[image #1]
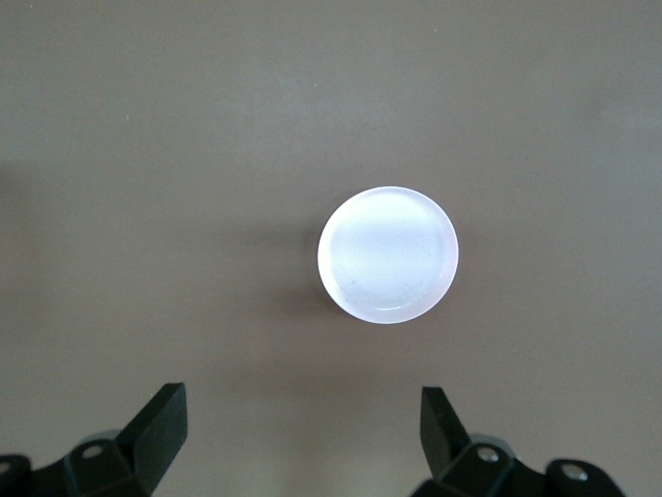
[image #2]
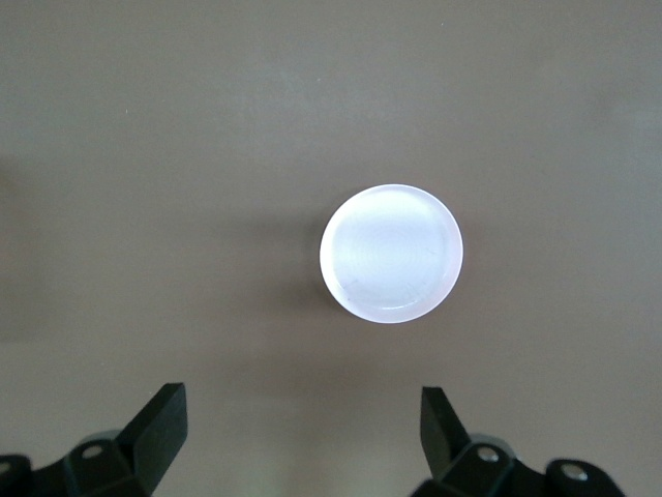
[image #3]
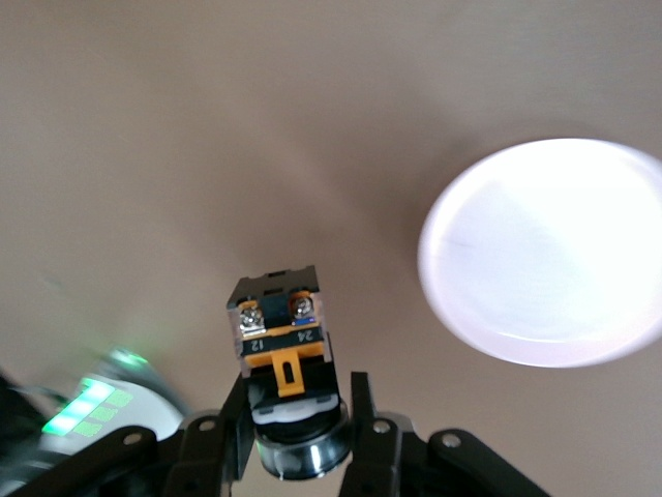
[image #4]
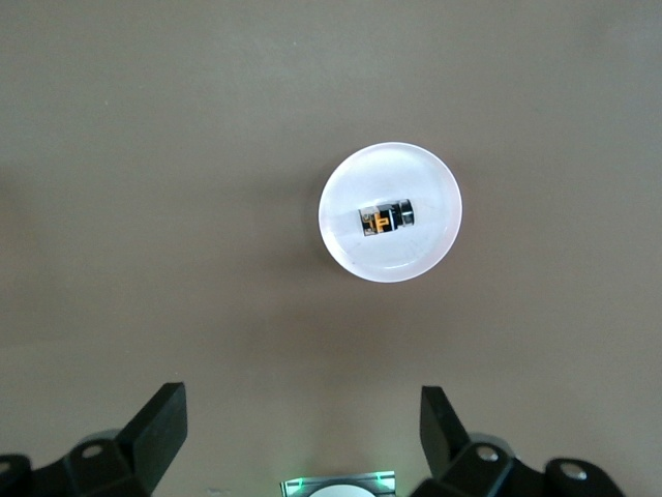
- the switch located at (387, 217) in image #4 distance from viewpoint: 49.9 centimeters
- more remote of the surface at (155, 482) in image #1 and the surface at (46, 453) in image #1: the surface at (46, 453) in image #1
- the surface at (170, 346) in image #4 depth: 58.9 centimeters
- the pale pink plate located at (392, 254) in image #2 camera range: 53.0 centimeters
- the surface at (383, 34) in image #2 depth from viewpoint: 47.7 centimeters
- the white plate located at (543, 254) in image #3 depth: 30.9 centimeters
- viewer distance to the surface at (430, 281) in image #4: 56.4 centimeters
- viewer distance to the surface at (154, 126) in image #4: 49.4 centimeters
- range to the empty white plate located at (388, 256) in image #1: 53.9 centimeters
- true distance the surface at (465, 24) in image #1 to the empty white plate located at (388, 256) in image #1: 30.2 centimeters
